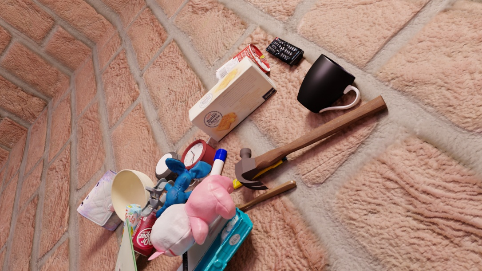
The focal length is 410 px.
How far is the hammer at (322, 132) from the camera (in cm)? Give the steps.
Edges: (235, 165), (386, 107)
Physical span parallel to the image plane ≈ 32.3 cm
Span in pixels = √((386 - 235)² + (165 - 107)²) = 162 px
Depth = focal length · physical span / span in pixels = 410 · 32.3 / 162 = 81.7 cm
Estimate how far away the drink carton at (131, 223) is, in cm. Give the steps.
Edges: (135, 204), (131, 242)
Physical span parallel to the image plane ≈ 10.3 cm
Span in pixels = √((135 - 131)² + (242 - 204)²) = 38 px
Depth = focal length · physical span / span in pixels = 410 · 10.3 / 38 = 111.1 cm
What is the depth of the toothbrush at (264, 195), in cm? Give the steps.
Edges: (238, 208), (295, 182)
Physical span parallel to the image plane ≈ 12.9 cm
Span in pixels = √((295 - 238)² + (208 - 182)²) = 63 px
Depth = focal length · physical span / span in pixels = 410 · 12.9 / 63 = 84.0 cm
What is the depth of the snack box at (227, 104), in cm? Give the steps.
Edges: (200, 129), (263, 71)
Physical span parallel to the image plane ≈ 21.4 cm
Span in pixels = √((263 - 200)² + (129 - 71)²) = 86 px
Depth = focal length · physical span / span in pixels = 410 · 21.4 / 86 = 102.0 cm
